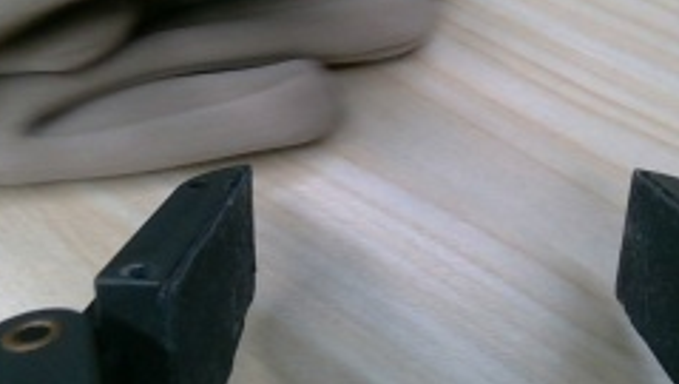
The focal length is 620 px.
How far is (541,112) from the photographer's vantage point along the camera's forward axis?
0.433 feet

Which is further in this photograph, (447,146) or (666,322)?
(447,146)

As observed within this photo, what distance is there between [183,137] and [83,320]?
6.5cm

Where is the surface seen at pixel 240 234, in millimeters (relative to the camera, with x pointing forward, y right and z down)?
(86, -14, 6)

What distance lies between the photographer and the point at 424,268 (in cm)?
11.7

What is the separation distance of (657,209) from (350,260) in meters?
0.056

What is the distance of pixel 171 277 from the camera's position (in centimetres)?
6.6

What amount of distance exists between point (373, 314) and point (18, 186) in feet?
0.250

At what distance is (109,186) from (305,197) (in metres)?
0.040

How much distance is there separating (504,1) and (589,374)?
0.291ft

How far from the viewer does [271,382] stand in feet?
0.356

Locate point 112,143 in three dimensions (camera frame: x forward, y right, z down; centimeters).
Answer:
(12.6, -4.5, -1.0)

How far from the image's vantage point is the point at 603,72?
5.37 inches

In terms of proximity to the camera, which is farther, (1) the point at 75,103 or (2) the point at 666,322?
(1) the point at 75,103

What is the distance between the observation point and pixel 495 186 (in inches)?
4.88

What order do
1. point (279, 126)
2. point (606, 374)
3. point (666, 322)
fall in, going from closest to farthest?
point (666, 322) → point (606, 374) → point (279, 126)

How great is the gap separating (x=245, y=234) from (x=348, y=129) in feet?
0.160

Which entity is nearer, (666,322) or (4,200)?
(666,322)

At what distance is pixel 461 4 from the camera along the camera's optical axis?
147 millimetres

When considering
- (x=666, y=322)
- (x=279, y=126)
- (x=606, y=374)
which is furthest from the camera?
(x=279, y=126)

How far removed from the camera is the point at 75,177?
128 millimetres

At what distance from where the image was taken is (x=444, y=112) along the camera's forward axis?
133mm

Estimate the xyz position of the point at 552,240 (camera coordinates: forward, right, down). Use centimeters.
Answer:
(11.8, 4.1, 0.9)
